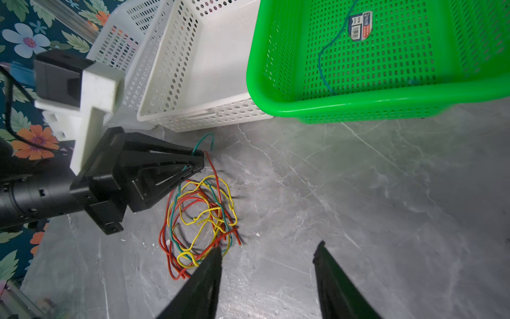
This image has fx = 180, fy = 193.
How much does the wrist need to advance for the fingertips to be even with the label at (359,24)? Around 0.290m to go.
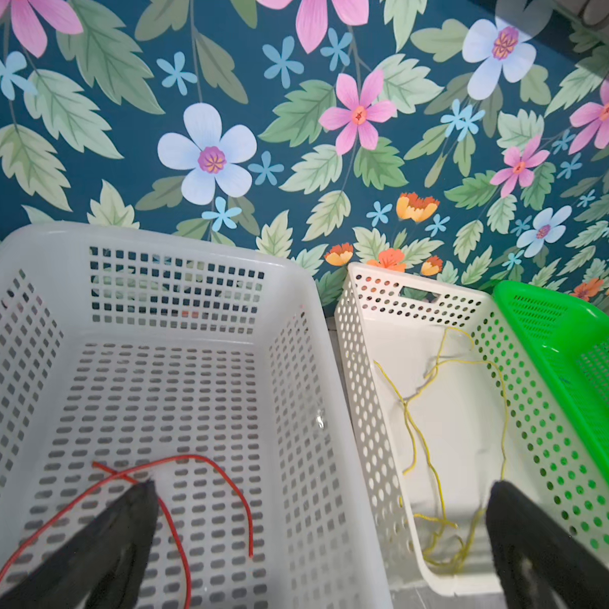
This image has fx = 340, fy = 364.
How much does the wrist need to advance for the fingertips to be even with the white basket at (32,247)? Around 0.208m to go.
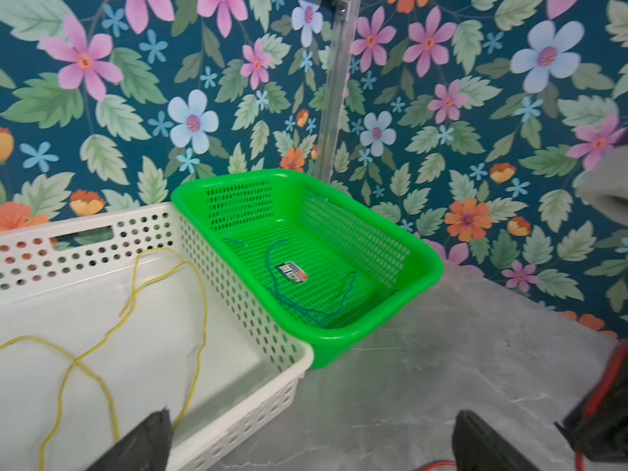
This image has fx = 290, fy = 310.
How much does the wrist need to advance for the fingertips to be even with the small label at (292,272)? Around 0.363m to go.
